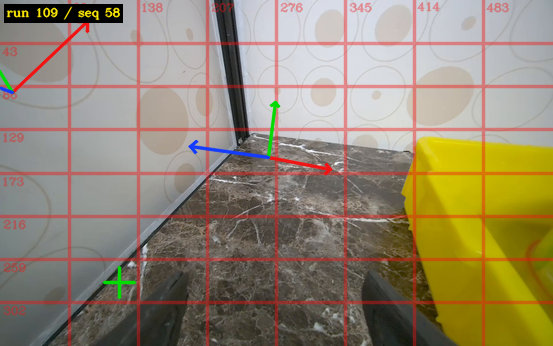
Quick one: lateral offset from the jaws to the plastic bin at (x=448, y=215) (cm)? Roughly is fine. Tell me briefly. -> It's 13 cm right.
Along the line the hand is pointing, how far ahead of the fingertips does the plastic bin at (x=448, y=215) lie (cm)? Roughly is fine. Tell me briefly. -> 5 cm more.
